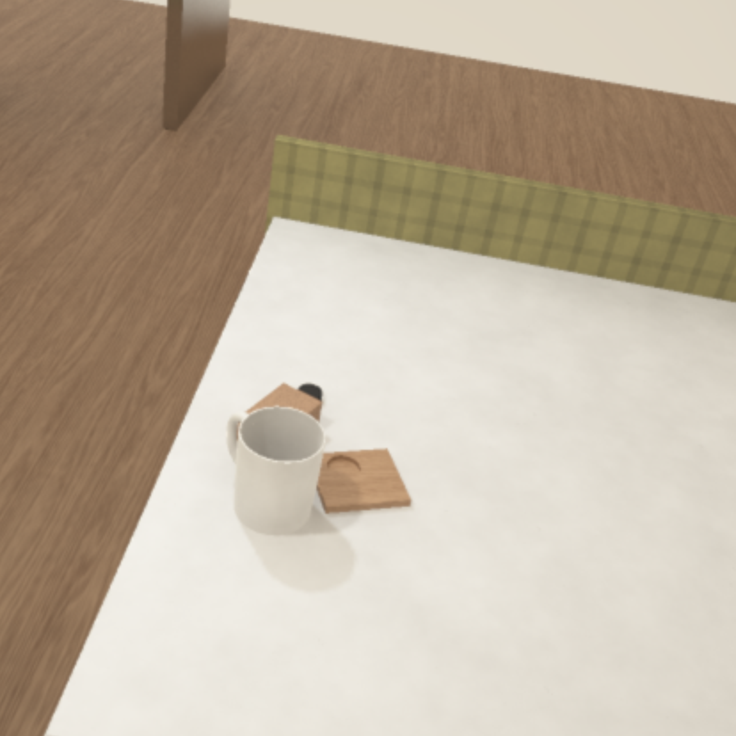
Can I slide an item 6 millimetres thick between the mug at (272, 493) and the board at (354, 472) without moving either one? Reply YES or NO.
YES

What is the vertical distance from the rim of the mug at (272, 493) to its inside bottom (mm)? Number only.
89

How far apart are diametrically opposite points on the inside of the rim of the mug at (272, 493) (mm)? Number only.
76

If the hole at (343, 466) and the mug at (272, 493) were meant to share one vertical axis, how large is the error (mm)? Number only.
90

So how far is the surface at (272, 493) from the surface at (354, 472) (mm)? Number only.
138

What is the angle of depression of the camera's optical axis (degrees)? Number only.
35

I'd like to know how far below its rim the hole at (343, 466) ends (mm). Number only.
6

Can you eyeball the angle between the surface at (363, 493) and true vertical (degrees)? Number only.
89

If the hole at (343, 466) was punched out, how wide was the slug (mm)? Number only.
34

